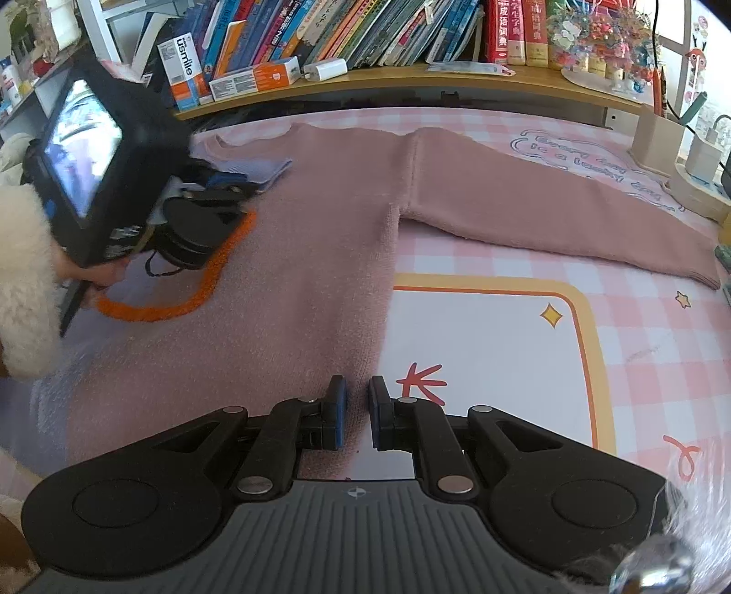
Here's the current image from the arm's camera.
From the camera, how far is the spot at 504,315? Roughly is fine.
19 centimetres
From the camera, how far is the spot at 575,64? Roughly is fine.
32 centimetres
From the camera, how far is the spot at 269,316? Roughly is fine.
20 centimetres
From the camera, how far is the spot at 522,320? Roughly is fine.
18 centimetres
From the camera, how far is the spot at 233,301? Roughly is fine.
21 centimetres
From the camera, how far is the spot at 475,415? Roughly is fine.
8 centimetres
